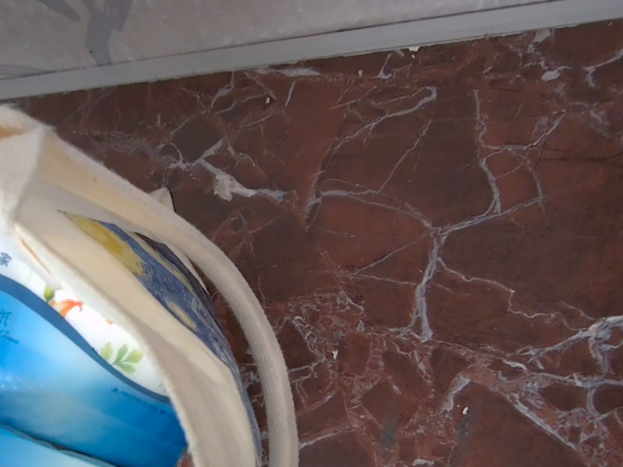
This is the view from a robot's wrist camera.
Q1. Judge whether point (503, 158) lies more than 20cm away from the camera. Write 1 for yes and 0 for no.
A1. 1

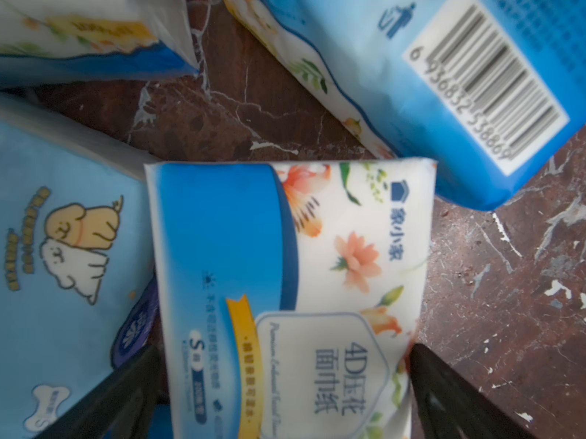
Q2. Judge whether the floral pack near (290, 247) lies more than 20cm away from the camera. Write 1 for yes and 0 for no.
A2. 0

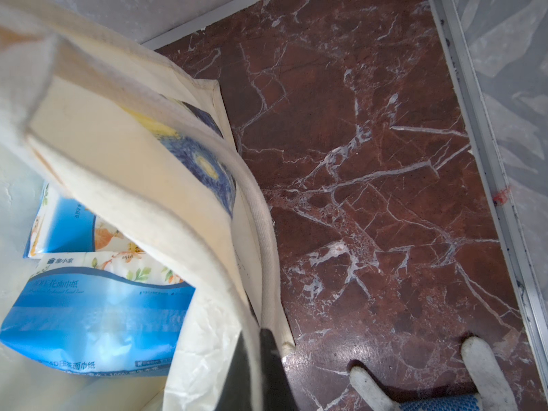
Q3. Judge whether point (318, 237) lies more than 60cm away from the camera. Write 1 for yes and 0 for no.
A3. 0

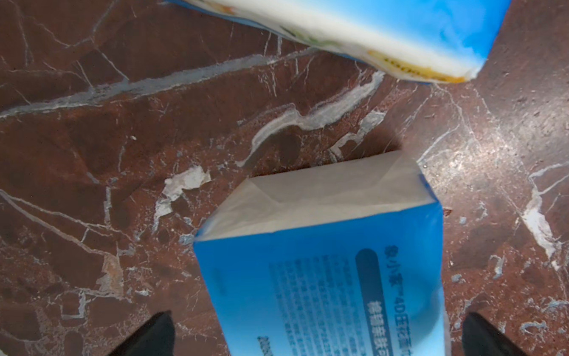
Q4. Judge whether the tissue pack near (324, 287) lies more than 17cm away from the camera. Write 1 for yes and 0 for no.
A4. 0

